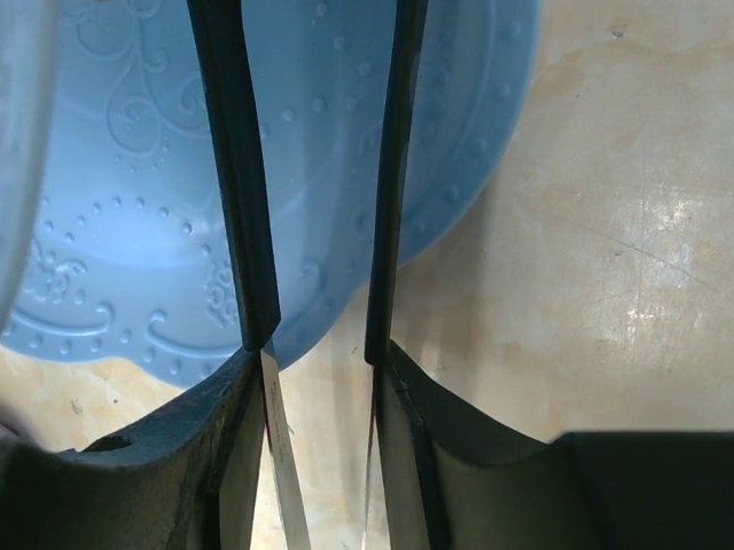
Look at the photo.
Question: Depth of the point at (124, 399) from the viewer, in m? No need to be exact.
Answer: 0.20 metres

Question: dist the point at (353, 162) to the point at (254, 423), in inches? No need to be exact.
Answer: 3 inches

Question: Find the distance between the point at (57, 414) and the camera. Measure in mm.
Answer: 218 millimetres

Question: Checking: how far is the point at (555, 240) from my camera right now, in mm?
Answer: 138 millimetres

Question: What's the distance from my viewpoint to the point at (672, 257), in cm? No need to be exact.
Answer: 13 centimetres

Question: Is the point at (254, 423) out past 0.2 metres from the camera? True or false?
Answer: False

